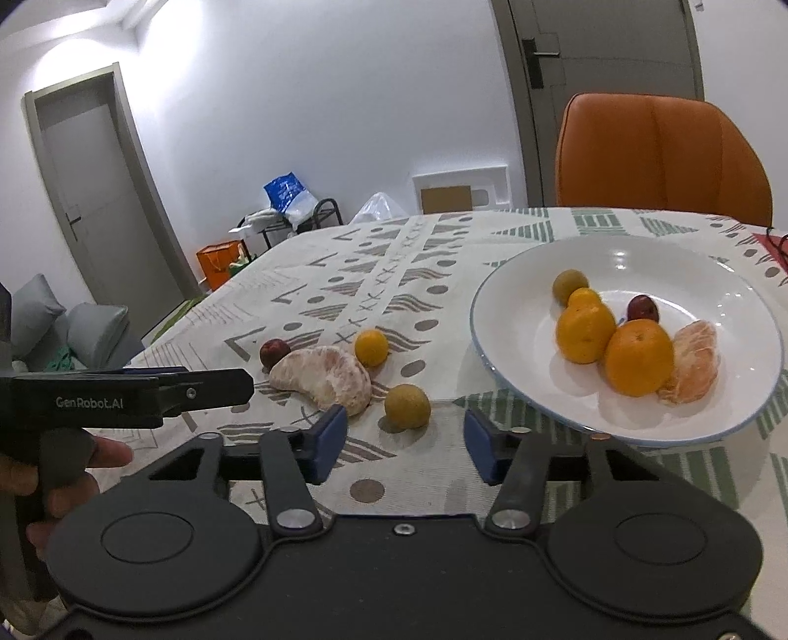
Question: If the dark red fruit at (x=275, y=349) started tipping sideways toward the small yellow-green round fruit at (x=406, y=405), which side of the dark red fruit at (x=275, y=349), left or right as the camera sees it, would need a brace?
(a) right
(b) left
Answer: (a) right

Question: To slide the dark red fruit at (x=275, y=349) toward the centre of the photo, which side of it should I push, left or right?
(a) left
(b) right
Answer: (a) left

